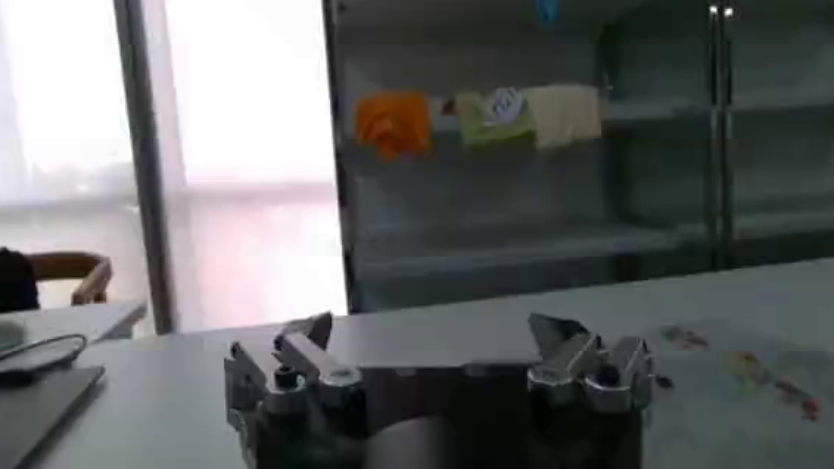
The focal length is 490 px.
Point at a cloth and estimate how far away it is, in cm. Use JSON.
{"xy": [563, 103], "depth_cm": 126.0}
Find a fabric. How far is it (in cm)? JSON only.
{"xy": [494, 115], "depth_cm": 123.3}
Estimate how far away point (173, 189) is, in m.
1.731
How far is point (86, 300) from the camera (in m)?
1.235
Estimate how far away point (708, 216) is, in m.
1.262
